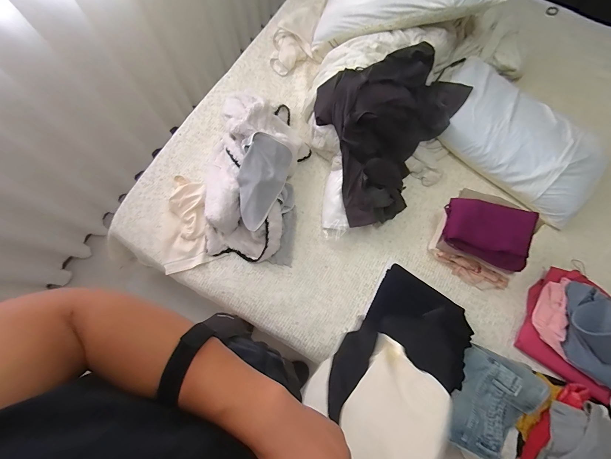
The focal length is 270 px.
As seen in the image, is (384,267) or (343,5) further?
(343,5)

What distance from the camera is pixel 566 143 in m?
0.968

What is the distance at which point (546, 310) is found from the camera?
2.779 ft

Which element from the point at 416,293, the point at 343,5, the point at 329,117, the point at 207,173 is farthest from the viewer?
the point at 343,5

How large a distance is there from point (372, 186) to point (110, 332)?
807 millimetres

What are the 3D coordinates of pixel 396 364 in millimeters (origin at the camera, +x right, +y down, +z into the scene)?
(153, 228, 460)

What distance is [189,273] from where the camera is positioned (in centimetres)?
93.2

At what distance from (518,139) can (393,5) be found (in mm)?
685

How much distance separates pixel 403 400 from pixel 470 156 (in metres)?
0.932

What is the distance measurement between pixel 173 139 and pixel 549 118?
140.7 cm

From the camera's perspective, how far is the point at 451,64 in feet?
3.791

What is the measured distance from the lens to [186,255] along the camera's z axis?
3.068 ft

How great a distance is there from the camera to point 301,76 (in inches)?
46.67

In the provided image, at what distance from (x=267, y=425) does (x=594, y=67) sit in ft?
6.211

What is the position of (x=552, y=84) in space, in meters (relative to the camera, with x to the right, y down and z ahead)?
(1.102, -0.648, 1.224)

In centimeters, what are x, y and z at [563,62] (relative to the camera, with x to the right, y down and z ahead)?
(117.4, -76.2, 124.8)

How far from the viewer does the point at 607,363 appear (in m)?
0.771

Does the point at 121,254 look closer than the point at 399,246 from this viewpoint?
No

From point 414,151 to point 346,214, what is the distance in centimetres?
38.0

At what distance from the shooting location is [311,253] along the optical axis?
3.146ft

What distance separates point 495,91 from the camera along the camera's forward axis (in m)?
1.037

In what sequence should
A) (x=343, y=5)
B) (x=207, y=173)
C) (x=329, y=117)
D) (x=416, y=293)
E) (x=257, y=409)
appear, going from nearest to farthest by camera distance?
1. (x=257, y=409)
2. (x=416, y=293)
3. (x=329, y=117)
4. (x=207, y=173)
5. (x=343, y=5)

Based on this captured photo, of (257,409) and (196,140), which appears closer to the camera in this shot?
(257,409)
